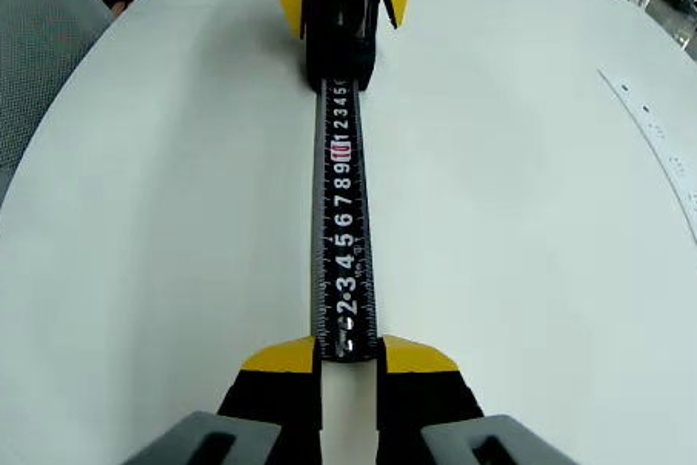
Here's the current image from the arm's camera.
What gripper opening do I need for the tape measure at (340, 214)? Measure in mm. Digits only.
24
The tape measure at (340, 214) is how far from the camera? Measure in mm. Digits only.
146
